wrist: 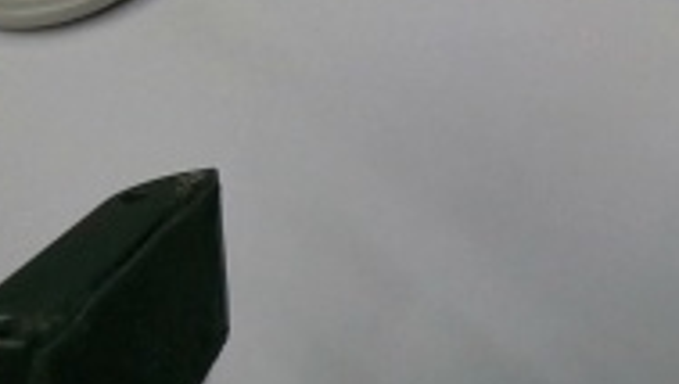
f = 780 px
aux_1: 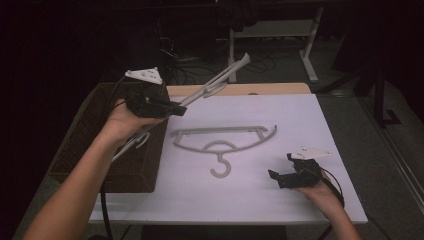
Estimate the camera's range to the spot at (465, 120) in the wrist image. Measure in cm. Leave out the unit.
16.7
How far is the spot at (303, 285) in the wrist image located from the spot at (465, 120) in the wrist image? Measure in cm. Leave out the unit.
4.9
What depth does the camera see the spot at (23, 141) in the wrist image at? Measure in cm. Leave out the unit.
18.7
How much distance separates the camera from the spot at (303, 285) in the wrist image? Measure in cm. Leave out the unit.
15.3
